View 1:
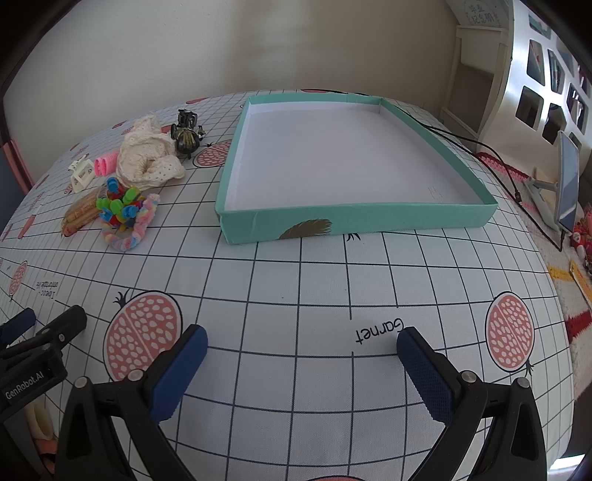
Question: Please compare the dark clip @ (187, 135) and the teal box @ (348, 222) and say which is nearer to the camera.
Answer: The teal box

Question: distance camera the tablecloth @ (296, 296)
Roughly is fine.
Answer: 13 cm

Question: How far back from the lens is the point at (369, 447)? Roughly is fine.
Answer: 8 cm

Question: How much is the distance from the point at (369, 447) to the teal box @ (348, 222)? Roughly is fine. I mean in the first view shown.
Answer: 13 cm

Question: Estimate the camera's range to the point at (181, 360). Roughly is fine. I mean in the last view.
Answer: 8 cm

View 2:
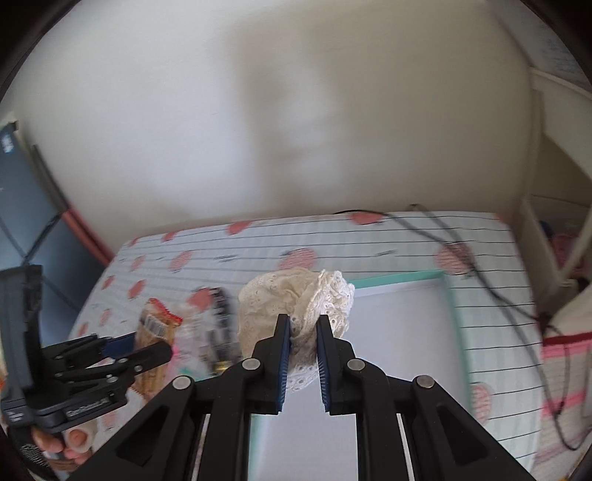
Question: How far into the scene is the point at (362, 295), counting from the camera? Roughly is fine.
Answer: 30 cm

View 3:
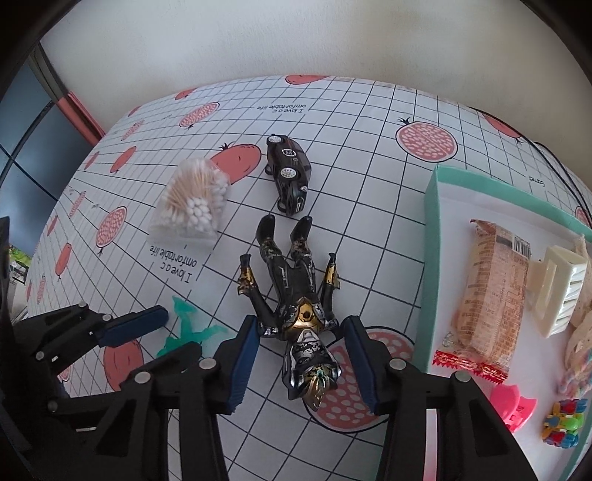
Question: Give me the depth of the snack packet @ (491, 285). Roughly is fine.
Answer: 9 cm

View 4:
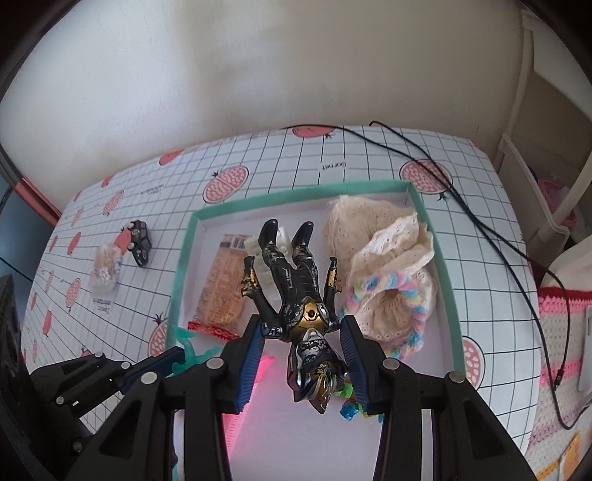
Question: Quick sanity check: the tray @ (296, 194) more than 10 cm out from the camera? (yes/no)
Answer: Yes

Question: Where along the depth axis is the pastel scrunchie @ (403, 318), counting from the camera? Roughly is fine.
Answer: 15 cm

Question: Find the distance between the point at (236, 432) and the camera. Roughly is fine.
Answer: 14 cm

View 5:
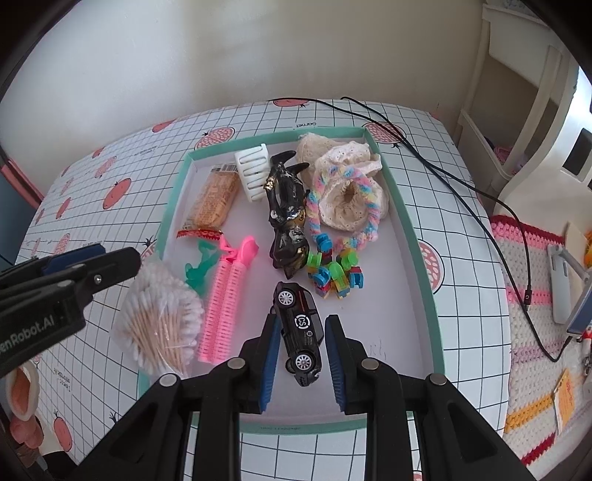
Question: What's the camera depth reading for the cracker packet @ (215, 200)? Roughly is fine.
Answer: 21 cm

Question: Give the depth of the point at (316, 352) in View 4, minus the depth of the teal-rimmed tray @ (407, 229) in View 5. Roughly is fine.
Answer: -8 cm

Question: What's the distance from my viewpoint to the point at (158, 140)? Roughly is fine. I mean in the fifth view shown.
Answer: 35 cm

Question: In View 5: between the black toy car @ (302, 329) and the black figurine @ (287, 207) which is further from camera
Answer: The black figurine

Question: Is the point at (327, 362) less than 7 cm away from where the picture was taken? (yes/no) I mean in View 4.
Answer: No

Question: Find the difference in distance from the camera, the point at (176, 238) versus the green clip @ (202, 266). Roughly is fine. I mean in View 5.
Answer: 4 cm

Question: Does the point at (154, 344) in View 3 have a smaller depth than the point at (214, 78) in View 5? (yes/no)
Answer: Yes

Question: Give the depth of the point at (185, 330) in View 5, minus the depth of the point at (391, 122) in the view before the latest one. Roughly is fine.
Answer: -19 cm

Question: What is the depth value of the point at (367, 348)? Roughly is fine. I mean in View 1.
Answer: 11 cm

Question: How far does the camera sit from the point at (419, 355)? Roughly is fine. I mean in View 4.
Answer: 15 cm

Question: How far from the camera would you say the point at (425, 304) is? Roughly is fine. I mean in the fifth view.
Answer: 15 cm

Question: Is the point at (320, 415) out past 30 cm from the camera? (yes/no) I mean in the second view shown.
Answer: No

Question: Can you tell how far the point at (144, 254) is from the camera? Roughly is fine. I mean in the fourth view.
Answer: 24 cm

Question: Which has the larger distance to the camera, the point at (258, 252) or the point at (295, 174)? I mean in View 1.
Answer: The point at (295, 174)

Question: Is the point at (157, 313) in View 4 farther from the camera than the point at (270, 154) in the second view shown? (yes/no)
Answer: No

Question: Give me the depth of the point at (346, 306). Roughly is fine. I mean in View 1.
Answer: 13 cm

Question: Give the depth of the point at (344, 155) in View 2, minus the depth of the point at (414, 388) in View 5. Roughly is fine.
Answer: 34 cm

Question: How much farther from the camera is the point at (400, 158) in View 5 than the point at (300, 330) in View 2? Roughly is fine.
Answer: 14 cm

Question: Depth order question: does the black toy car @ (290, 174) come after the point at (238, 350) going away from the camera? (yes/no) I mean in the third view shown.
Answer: Yes

